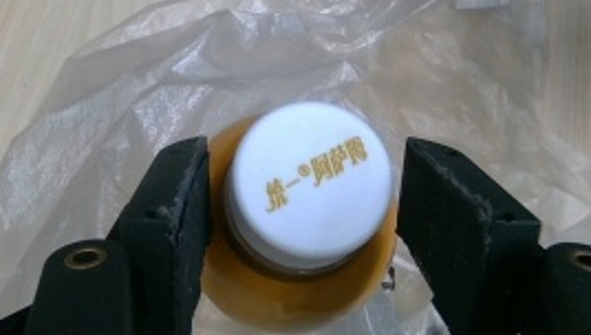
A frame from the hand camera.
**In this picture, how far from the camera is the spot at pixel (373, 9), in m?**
The camera is 0.26 m from the spot at pixel (373, 9).

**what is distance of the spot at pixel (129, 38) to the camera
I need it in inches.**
It's roughly 9 in from the lens.

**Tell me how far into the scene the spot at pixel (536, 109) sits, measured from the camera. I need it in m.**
It's about 0.29 m away.

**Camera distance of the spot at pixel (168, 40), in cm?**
Estimated at 21 cm.

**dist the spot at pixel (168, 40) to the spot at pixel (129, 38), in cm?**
Just about 2 cm.

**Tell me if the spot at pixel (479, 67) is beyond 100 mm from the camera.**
yes

